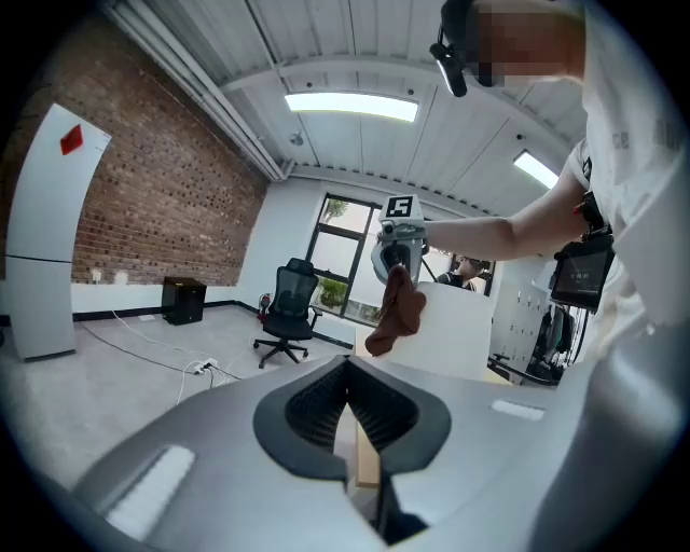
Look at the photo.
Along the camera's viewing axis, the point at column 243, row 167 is 82in out.
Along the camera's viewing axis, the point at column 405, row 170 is 84in out.
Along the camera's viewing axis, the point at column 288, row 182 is 111in out.
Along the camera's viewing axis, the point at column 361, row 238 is 113in out.
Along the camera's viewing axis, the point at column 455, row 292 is 9in out.
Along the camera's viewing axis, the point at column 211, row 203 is 71in out.
